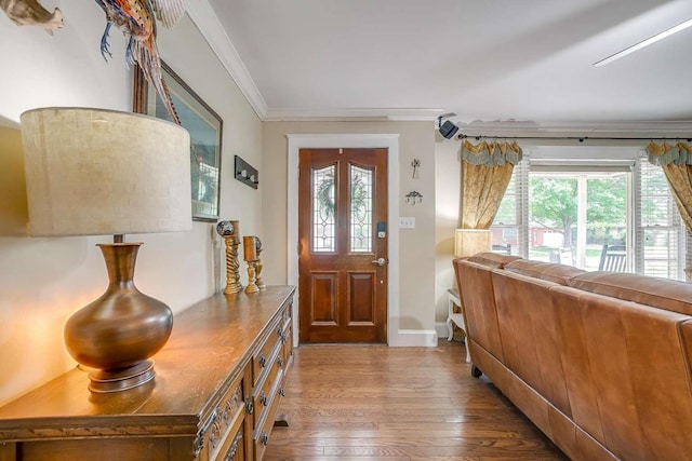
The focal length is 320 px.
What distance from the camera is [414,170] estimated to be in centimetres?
327

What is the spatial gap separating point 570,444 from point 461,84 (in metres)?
2.52

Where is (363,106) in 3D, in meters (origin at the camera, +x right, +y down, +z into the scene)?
(0.17, -1.22, 3.15)

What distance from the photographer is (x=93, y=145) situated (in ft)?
2.11

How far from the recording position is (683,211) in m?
3.67

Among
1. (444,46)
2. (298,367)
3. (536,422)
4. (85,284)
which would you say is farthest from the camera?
(298,367)

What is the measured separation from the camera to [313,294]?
3297 millimetres

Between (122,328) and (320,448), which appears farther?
(320,448)

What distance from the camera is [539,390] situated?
1713mm

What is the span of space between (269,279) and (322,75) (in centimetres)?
199

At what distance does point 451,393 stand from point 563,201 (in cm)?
282

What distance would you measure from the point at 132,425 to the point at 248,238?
1.48 metres

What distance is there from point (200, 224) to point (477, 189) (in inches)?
118

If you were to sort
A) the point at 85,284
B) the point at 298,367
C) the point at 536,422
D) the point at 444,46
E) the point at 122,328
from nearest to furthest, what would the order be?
the point at 122,328
the point at 85,284
the point at 536,422
the point at 444,46
the point at 298,367

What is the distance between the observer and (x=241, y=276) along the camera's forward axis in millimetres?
2521

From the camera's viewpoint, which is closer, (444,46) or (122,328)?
(122,328)

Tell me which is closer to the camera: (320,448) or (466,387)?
(320,448)

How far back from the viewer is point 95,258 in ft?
3.29

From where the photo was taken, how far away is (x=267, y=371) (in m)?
1.39

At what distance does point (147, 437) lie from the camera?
2.22ft

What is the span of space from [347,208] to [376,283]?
2.68 ft

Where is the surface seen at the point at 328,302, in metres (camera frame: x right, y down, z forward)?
(-0.18, 0.74, 3.30)

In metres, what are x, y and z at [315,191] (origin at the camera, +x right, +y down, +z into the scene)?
(-0.32, -0.40, 3.30)
